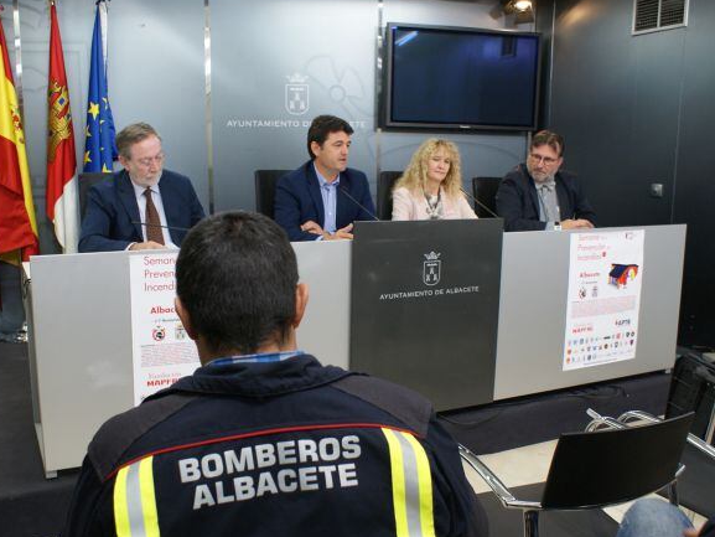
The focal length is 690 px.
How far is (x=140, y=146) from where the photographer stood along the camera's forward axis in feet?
9.46

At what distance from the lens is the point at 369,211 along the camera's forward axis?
11.8 feet

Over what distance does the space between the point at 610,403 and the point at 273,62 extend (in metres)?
3.21

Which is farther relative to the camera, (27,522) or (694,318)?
(694,318)

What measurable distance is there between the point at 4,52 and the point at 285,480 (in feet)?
13.6

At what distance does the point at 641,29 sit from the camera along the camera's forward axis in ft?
15.7

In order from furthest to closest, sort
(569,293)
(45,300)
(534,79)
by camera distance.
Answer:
(534,79) → (569,293) → (45,300)

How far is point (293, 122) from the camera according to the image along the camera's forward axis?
197 inches

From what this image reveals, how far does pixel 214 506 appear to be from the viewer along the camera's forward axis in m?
0.78

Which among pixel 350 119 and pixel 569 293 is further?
pixel 350 119

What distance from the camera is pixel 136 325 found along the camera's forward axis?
227cm

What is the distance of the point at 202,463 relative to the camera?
78 centimetres

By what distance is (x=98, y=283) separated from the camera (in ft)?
7.24

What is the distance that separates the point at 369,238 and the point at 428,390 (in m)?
0.71

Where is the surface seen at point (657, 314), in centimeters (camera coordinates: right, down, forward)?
(149, 23, 344)

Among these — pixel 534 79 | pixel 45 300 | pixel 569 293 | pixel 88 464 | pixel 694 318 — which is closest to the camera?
pixel 88 464

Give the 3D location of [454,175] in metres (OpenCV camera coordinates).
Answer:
(0.52, -0.50, 3.69)

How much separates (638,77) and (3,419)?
4426 mm

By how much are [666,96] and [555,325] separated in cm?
235

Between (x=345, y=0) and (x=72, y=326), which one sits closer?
(x=72, y=326)

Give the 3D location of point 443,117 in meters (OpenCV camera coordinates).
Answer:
(0.66, -1.17, 5.35)

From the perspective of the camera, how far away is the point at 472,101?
5415 mm

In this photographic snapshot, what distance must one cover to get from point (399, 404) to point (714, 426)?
1.66 m
